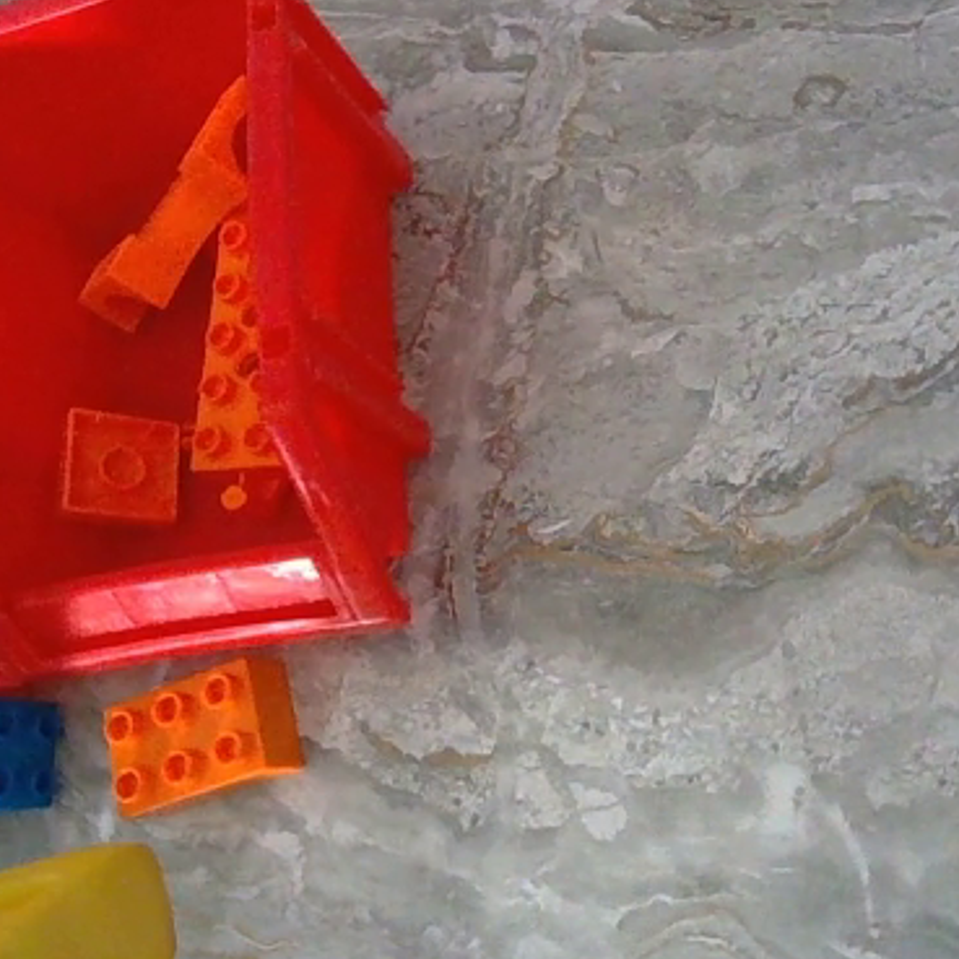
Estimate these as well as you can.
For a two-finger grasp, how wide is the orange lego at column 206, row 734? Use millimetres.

About 32 millimetres

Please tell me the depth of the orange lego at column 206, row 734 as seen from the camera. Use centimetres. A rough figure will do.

About 27 centimetres

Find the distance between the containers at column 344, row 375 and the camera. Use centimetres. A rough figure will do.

About 24 centimetres

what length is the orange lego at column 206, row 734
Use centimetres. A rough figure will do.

About 5 centimetres

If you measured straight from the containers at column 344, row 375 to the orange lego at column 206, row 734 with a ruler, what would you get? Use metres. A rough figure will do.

About 0.11 metres

